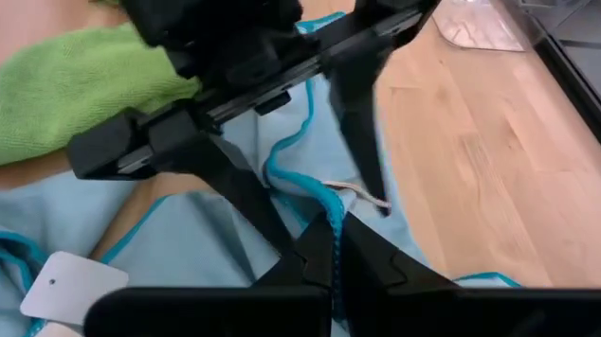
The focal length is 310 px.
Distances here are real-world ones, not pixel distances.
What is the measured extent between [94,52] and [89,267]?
185 millimetres

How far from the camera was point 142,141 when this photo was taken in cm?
13.7

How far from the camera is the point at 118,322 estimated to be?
0.118 feet

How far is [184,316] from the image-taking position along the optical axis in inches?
1.40

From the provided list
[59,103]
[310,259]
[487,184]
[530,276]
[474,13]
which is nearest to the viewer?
[310,259]

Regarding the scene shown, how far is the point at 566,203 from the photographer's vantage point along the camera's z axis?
0.309 metres

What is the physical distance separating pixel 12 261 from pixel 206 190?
0.123 m

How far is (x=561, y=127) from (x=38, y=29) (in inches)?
23.11

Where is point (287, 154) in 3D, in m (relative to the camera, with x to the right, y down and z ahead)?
(-0.012, -0.012, 0.278)

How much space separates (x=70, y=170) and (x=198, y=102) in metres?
0.167

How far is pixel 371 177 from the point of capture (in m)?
0.145

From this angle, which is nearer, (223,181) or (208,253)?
(223,181)

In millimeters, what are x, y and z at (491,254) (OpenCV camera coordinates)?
(168, 75, 266)

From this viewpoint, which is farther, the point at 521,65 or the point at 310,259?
the point at 521,65

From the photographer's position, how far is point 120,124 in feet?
0.431

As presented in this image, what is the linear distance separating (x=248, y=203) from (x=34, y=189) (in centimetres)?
18.2

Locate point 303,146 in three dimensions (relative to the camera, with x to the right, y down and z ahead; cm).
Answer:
(0.3, -2.1, 28.6)

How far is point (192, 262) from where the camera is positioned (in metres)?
0.212

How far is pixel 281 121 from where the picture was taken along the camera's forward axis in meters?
0.297

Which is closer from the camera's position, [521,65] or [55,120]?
[55,120]

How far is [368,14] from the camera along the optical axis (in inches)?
5.67

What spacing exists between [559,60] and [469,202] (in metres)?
0.285

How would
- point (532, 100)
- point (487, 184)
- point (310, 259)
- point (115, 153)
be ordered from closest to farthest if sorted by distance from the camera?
point (310, 259) < point (115, 153) < point (487, 184) < point (532, 100)
